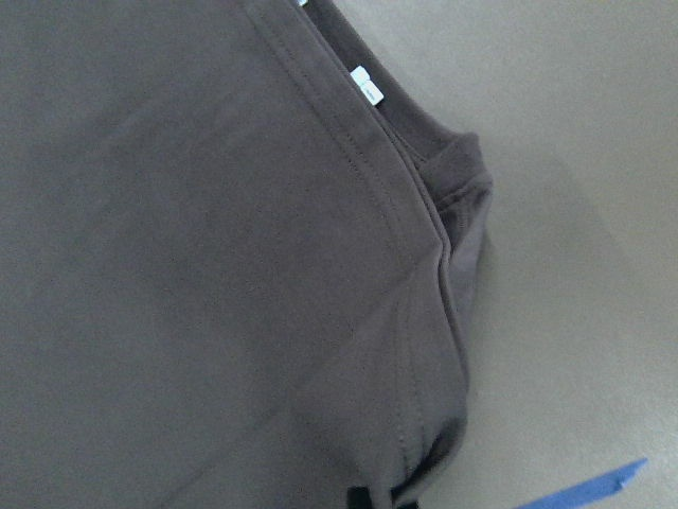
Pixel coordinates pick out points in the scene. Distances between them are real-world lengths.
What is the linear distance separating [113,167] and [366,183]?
0.14m

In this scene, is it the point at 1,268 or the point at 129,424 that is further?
the point at 1,268

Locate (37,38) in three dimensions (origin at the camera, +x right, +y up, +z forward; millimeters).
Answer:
(-165, 117, 266)

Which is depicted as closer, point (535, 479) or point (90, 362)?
point (535, 479)

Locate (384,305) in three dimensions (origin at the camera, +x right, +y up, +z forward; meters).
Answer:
(0.019, -0.023, 0.214)

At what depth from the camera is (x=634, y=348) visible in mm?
217

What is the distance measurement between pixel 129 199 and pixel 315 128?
10.8 centimetres

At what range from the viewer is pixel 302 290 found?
235 mm

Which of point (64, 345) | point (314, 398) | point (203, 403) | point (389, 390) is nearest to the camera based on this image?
point (389, 390)

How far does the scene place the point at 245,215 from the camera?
24.8 centimetres

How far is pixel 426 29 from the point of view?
22.6 cm

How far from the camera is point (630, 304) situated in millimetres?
216

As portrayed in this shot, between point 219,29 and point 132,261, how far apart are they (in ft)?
0.42

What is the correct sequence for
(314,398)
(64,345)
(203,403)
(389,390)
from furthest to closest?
1. (64,345)
2. (203,403)
3. (314,398)
4. (389,390)

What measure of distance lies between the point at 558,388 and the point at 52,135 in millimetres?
289

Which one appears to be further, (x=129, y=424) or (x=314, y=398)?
(x=129, y=424)

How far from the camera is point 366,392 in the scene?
20.1cm

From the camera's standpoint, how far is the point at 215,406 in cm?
23.8

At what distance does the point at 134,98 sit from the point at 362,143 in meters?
0.13

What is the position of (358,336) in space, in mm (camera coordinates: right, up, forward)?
(8, -37, 216)

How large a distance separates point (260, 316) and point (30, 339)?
13.1 centimetres

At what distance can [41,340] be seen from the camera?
0.861 ft

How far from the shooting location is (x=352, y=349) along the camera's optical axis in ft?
0.71
